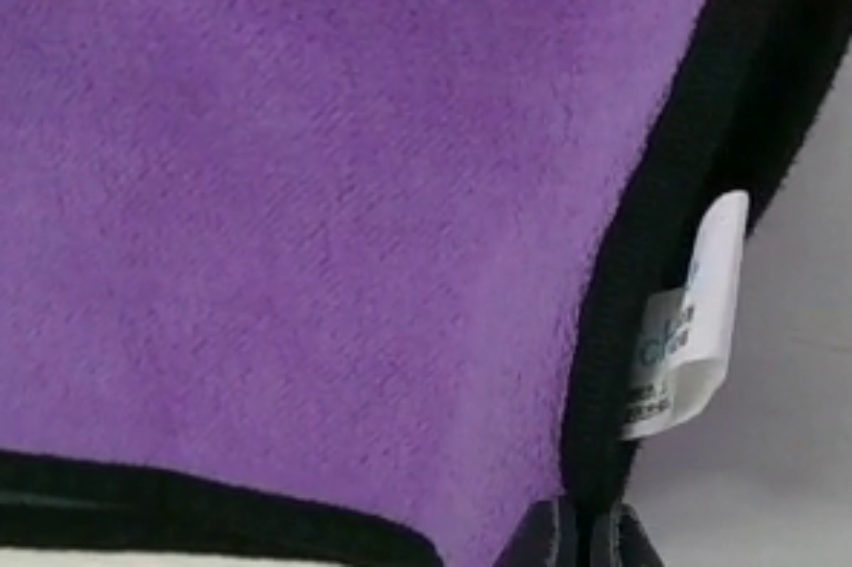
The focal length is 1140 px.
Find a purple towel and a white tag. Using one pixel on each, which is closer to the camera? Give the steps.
Purple towel: at (211, 182), depth ≈ 21.8 cm
White tag: at (683, 341), depth ≈ 15.5 cm
Depths: 15.5 < 21.8
Closer: white tag
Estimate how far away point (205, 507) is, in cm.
24.2
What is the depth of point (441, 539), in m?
0.224
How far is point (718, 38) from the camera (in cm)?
16.4
